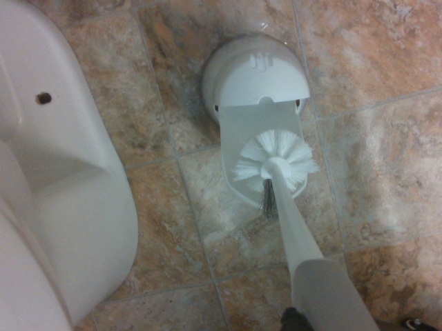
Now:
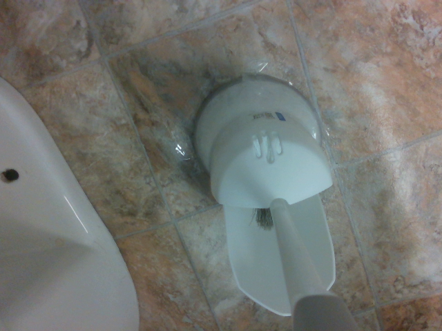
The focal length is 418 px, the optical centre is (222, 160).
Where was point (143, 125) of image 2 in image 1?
[159, 68]
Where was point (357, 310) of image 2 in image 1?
[328, 252]
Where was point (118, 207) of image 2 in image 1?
[130, 139]
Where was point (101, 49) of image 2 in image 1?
[133, 0]
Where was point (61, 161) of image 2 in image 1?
[88, 92]
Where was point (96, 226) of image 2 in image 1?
[110, 152]
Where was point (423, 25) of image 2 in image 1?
[396, 4]
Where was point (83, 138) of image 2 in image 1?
[108, 75]
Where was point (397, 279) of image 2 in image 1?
[364, 226]
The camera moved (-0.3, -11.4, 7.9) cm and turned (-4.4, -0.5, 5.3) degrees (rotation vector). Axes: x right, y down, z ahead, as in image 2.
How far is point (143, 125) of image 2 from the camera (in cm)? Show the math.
Same point in image 1: (159, 68)
Lens distortion: small
Corrected for the turn = (159, 68) rotated by (4.4, 0.5, -5.3) degrees = (152, 40)
Shift in y = 40 - 125 = -85 px
Pixels from centre = 40 - 160 = -120 px
Depth = (focal length * move down - pixels from centre * move ahead) / shift = (418 * (-11.4) - (-120) * 7.9) / (-85) = (-4765.2 - (-948)) / (-85) = -3817.2 / (-85) = 44.9 cm
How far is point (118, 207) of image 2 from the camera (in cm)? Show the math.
Same point in image 1: (130, 139)
Lens distortion: small
Corrected for the turn = (130, 139) rotated by (4.4, 0.5, -5.3) degrees = (130, 115)
Shift in y = 115 - 207 = -92 px
Pixels from centre = 115 - 160 = -45 px
Depth = (focal length * move down - pixels from centre * move ahead) / shift = (418 * (-11.4) - (-45) * 7.9) / (-92) = (-4765.2 - (-355.5)) / (-92) = -4409.7 / (-92) = 47.9 cm
